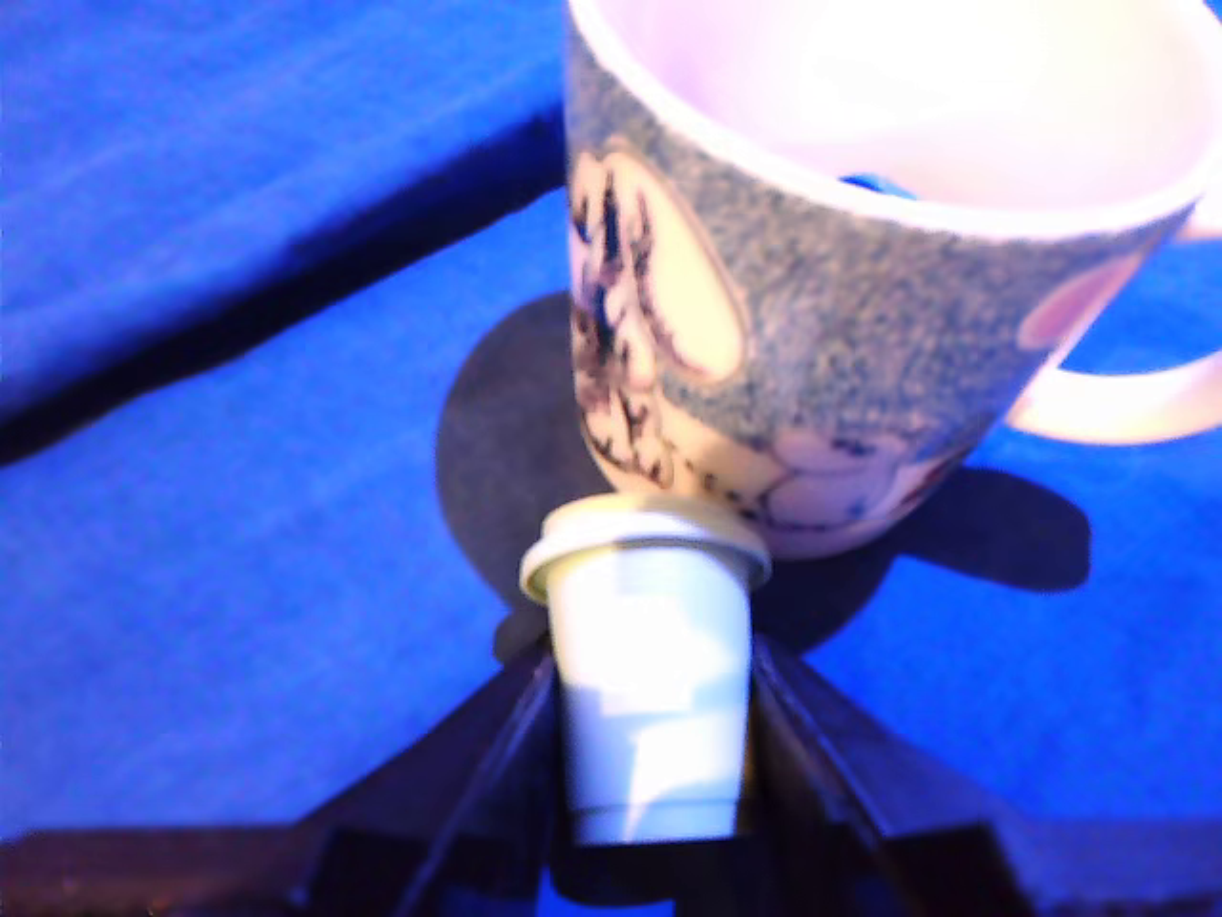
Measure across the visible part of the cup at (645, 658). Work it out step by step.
True size ≈ 4.3 cm
Endpoints: (645, 495), (645, 841)
Size in pixels = 841 − 495 = 346 px
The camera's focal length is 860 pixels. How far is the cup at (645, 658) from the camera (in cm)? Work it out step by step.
Depth = focal length × true size ÷ size in pixels = 860 × 4.3 ÷ 346 = 10.7 cm
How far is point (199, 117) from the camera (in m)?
0.193
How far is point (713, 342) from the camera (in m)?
0.105
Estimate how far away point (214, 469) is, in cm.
14.7
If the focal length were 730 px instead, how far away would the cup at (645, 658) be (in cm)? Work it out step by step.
Depth = focal length × true size ÷ size in pixels = 730 × 4.3 ÷ 346 = 9.1 cm
